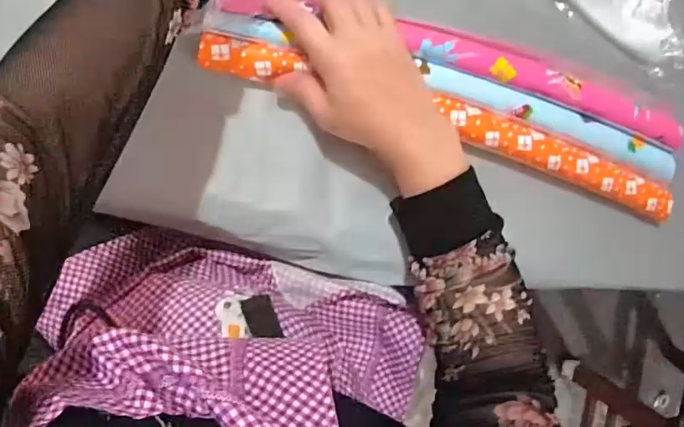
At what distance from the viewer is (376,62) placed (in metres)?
0.35

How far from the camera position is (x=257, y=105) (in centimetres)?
40.5

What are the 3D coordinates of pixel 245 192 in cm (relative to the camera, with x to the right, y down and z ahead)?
(-7.6, -1.6, 40.3)

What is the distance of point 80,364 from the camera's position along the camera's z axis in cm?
26.1

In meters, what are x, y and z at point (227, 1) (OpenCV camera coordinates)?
(-0.082, -0.164, 0.366)

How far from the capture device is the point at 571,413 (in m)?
0.95

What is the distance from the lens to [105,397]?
0.23m

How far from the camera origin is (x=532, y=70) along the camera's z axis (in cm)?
41.1

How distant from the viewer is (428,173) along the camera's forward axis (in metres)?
0.36

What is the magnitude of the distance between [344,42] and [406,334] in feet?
0.80

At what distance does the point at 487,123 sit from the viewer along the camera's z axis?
1.350 ft

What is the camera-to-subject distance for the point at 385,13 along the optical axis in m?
0.37

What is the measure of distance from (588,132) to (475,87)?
118mm

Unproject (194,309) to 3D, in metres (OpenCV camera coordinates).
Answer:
(-0.111, 0.074, 0.380)

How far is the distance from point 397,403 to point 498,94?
28.0 centimetres

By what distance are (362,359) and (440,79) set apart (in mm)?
250
